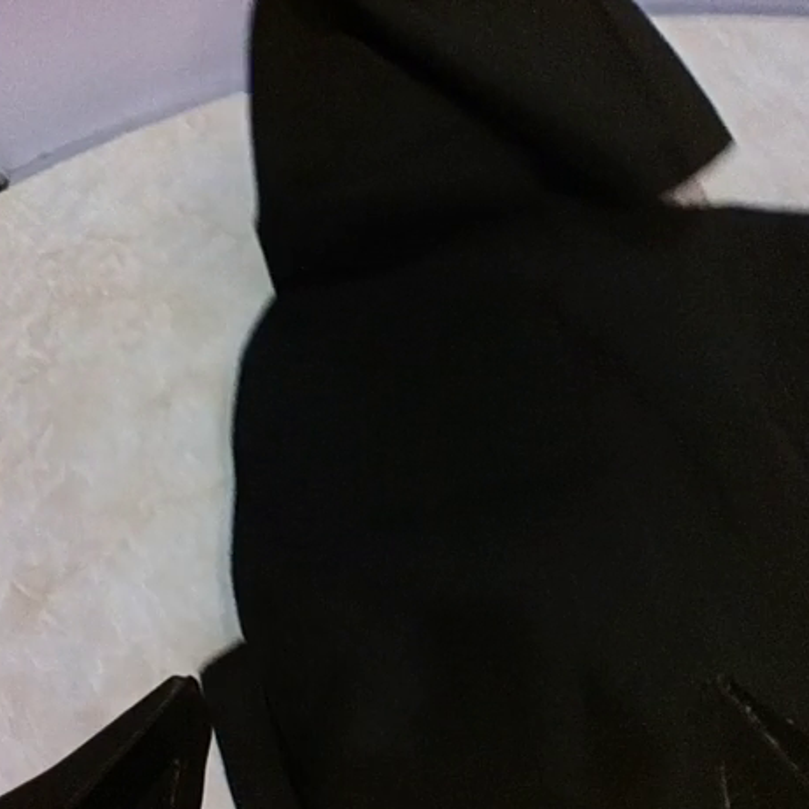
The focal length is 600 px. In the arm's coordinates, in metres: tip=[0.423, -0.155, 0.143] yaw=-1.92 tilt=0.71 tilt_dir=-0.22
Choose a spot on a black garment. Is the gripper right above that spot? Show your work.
Black garment: at (594, 448)
Going straight down, the gripper lands at: (487, 640)
Offset right in the picture ≈ 0.044 m
Offset up in the picture ≈ 0.076 m
Picture right, in the arm's axes = (cos(yaw), sin(yaw)) = (cos(-1.92), sin(-1.92)) = (-0.342, -0.940)
Picture up, in the arm's axes = (-sin(yaw), cos(yaw)) = (0.940, -0.342)
Move = offset right × picture right + offset up × picture up = 0.044 × (-0.342, -0.940) + 0.076 × (0.940, -0.342) = (0.056, -0.067) m
Goal = tip + move = (0.423, -0.155) + (0.056, -0.067) = (0.479, -0.222) m
Length of the move = √(0.056² + (-0.067)²) = 0.087 m
Lined up (within 0.02 m)? 0.087 ≥ 0.02, so no
